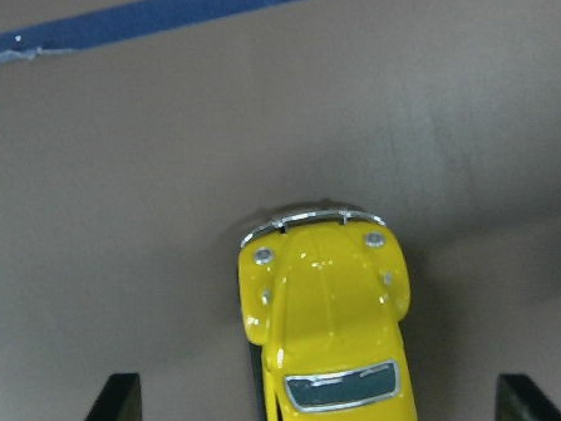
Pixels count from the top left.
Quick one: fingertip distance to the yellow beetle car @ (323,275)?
1.3in

